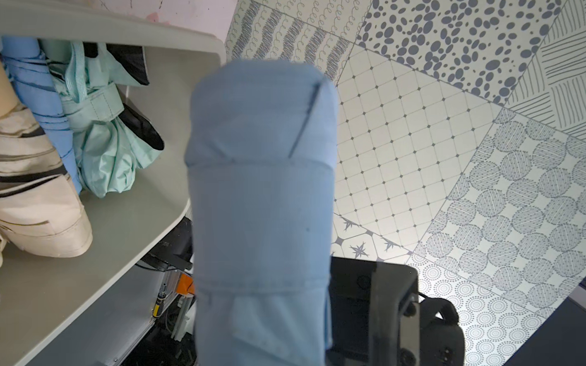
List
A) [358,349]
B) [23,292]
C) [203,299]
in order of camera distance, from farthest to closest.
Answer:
[23,292] → [358,349] → [203,299]

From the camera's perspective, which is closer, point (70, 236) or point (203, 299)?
point (203, 299)

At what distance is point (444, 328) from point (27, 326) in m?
0.303

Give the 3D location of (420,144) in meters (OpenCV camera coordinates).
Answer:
(0.287, -0.082, 0.682)

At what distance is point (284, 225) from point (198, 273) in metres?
0.023

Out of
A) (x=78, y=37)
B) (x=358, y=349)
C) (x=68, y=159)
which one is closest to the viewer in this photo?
(x=78, y=37)

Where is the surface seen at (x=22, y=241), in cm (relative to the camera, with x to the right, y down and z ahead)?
(-20.1, 4.1, 18.5)

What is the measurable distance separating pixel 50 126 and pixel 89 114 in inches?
1.65

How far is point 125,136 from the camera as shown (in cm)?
28.2

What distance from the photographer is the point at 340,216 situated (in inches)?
29.10

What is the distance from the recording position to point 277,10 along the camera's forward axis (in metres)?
0.669

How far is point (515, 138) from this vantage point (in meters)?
0.656

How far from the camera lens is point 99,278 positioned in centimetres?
23.5

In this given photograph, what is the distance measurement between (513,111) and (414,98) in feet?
0.652

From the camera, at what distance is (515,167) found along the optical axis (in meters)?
0.665

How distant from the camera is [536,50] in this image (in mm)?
629

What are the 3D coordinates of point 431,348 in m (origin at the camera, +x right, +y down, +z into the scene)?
(0.099, 0.113, 0.209)

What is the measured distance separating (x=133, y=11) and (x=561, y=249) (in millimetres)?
931

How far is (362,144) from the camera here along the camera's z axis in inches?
27.49

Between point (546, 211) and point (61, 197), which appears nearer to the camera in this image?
point (61, 197)

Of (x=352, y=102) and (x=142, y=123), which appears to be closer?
(x=142, y=123)

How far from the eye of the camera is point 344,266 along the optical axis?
0.541 ft

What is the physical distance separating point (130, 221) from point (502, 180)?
747 millimetres
